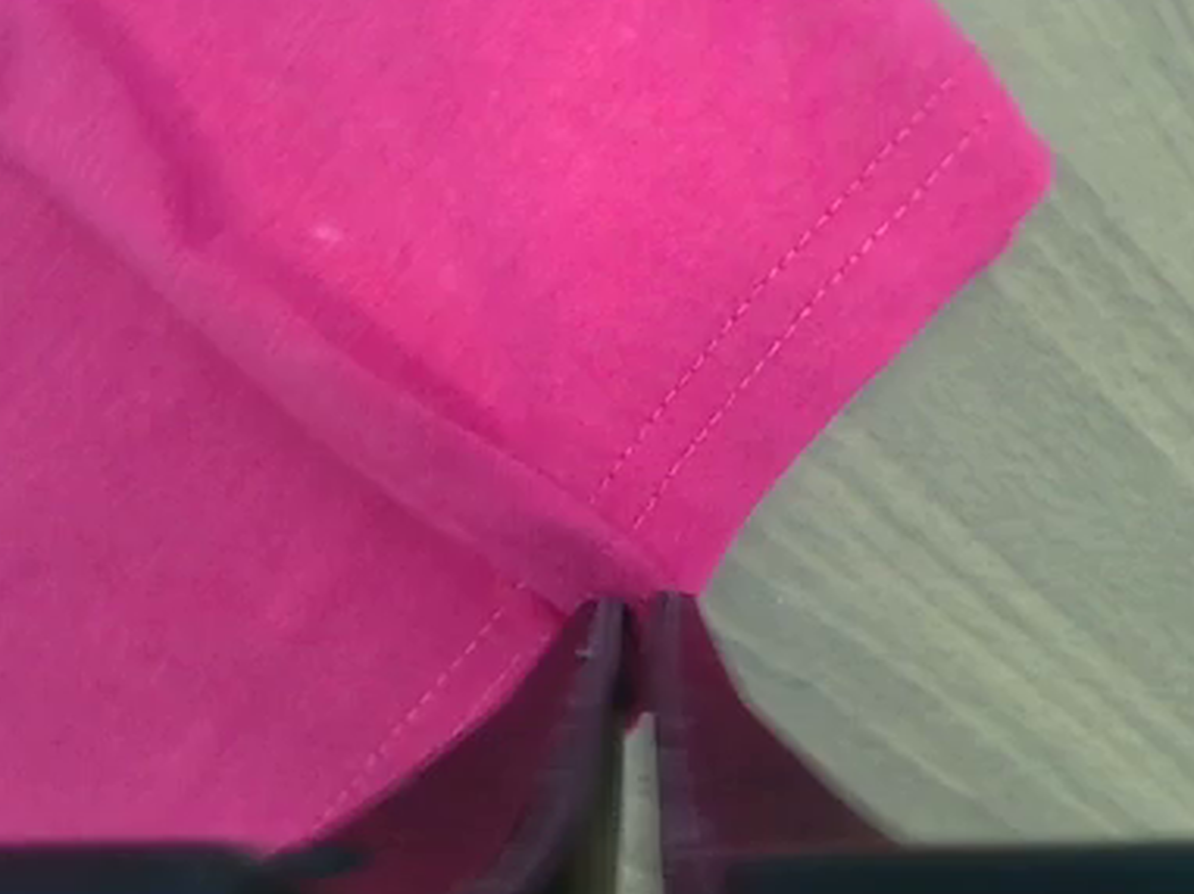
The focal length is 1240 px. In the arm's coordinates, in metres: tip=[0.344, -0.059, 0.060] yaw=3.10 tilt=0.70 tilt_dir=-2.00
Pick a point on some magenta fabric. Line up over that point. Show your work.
Magenta fabric: at (304, 179)
Going straight down, the gripper lands at: (580, 550)
Gap right in the image: about -0.034 m
Gap up in the image: about 0.053 m
Image right, in the arm's axes = (cos(yaw), sin(yaw)) = (cos(3.10), sin(3.10)) = (-0.999, 0.042)
Image up, in the arm's axes = (-sin(yaw), cos(yaw)) = (-0.042, -0.999)
Move = gap right * image right + gap up * image up = -0.034 * (-0.999, 0.042) + 0.053 * (-0.042, -0.999) = (0.032, -0.054) m
Target = tip + move = (0.344, -0.059) + (0.032, -0.054) = (0.376, -0.113) m
Distance to move = sqrt(0.032^2 + (-0.054)^2) = 0.063 m
Lined up to begin with (within 0.02 m)? 0.063 >= 0.02, so no
